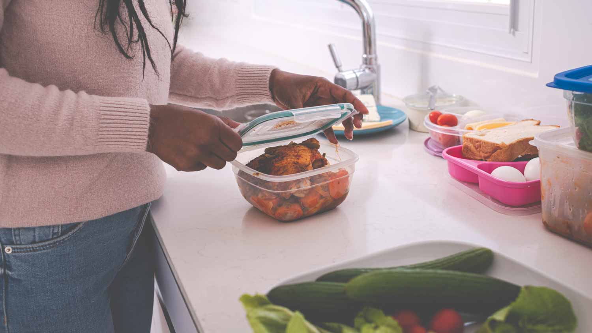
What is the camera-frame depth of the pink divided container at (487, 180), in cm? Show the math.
Edge pixels: (447, 166), (540, 189)
Actual size across the line of sight ~ 17.6 cm
Size in the image = sqrt((540 - 447)**2 + (189 - 166)**2) = 96 px
Focal length ~ 510 px
Distance = focal length * actual size / size in the image = 510 * 17.6 / 96 = 93.5 cm
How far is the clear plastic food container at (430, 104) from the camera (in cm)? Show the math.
Edge pixels: (411, 129), (459, 95)
Actual size across the line of sight ~ 16.6 cm
Size in the image = sqrt((459 - 411)**2 + (129 - 95)**2) = 59 px
Distance = focal length * actual size / size in the image = 510 * 16.6 / 59 = 143.5 cm
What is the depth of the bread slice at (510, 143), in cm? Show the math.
Edge pixels: (461, 148), (558, 127)
Actual size across the line of sight ~ 19.7 cm
Size in the image = sqrt((558 - 461)**2 + (148 - 127)**2) = 99 px
Distance = focal length * actual size / size in the image = 510 * 19.7 / 99 = 101.5 cm
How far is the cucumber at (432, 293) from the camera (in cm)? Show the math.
Edge pixels: (345, 286), (517, 296)
Actual size across the line of sight ~ 18.5 cm
Size in the image = sqrt((517 - 345)**2 + (296 - 286)**2) = 172 px
Distance = focal length * actual size / size in the image = 510 * 18.5 / 172 = 54.9 cm
